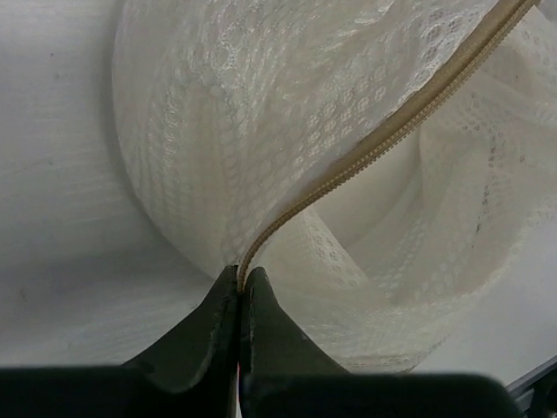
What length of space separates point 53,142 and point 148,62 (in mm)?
38

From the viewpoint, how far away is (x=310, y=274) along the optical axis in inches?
6.53

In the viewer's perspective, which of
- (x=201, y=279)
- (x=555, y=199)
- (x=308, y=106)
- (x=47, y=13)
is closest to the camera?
(x=47, y=13)

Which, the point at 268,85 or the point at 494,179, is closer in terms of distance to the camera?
the point at 268,85

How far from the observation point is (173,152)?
0.456 feet

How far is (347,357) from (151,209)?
0.307ft

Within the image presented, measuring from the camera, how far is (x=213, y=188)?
5.82 inches

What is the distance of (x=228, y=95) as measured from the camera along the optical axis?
13.8 centimetres

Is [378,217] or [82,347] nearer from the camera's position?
[82,347]

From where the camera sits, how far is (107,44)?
13.3 cm

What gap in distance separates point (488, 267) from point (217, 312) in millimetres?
136

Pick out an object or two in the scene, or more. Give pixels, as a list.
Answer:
- mesh (303, 68)

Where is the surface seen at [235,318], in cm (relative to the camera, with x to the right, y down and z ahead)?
(-0.9, 2.4, 10.0)

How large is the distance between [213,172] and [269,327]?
67 mm

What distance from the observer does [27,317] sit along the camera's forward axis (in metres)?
0.147

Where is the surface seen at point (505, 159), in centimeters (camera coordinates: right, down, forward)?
(10.1, -2.2, 19.8)

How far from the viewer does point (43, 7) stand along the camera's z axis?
0.397 ft

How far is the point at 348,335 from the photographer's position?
0.172 m
